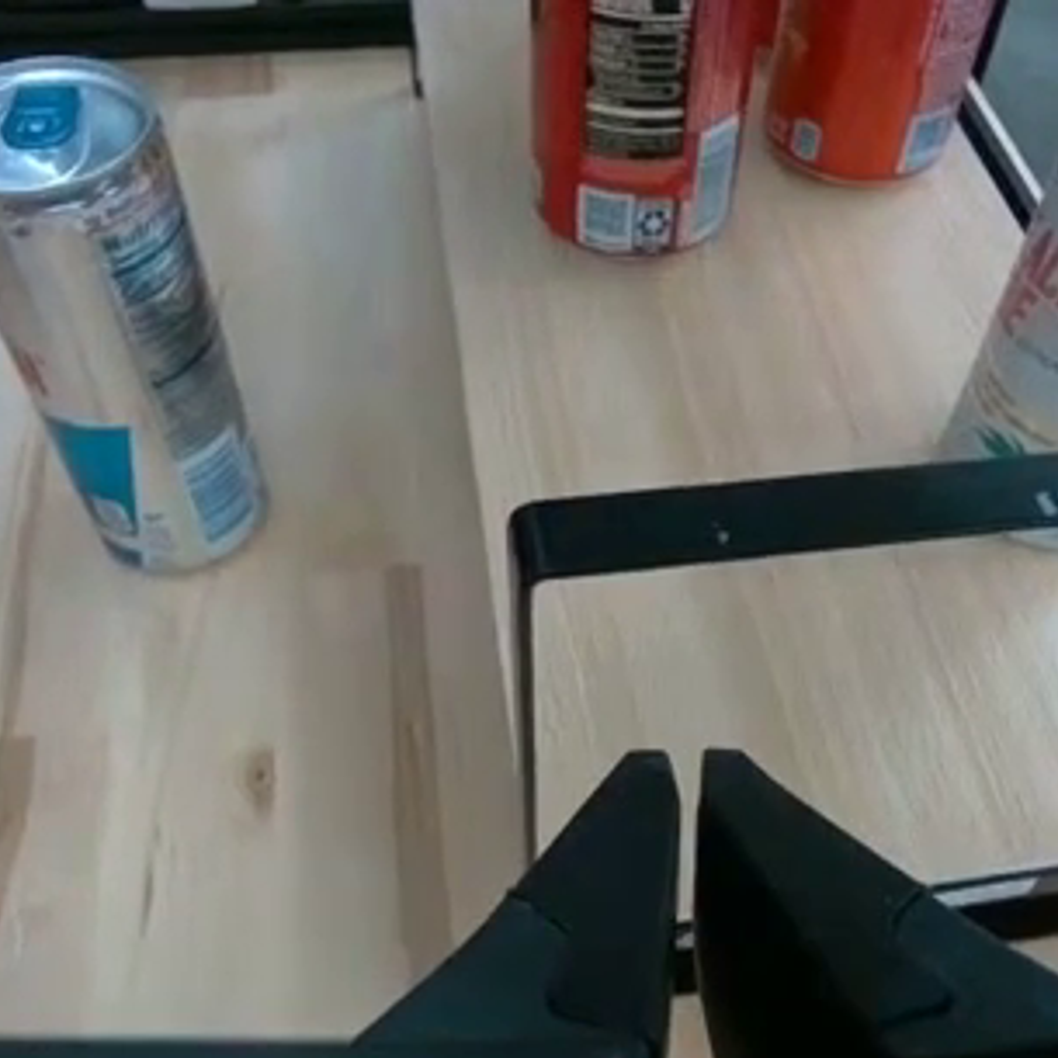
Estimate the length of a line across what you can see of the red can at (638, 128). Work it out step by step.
Actual size ≈ 6.2 cm
Edge pixels: (535, 128), (740, 128)
Size in the image = 740 - 535 = 205 px
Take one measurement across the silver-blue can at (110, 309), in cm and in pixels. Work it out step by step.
Actual size ≈ 5.0 cm
Edge pixels: (10, 355), (203, 268)
Size in the image = √((203 - 10)² + (355 - 268)²) = 212 px
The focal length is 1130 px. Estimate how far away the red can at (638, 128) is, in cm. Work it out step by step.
Distance from the camera = focal length · actual size / size in the image = 1130 · 6.2 / 205 = 34.2 cm
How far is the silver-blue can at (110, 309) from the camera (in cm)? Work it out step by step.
Distance from the camera = focal length · actual size / size in the image = 1130 · 5.0 / 212 = 26.7 cm
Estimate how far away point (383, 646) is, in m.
0.329
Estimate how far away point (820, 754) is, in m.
0.263
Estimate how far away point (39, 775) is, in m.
0.302
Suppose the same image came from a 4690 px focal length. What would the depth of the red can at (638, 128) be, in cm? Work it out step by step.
Distance from the camera = focal length · actual size / size in the image = 4690 · 6.2 / 205 = 141.8 cm
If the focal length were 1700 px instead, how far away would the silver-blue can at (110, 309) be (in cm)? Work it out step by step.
Distance from the camera = focal length · actual size / size in the image = 1700 · 5.0 / 212 = 40.1 cm
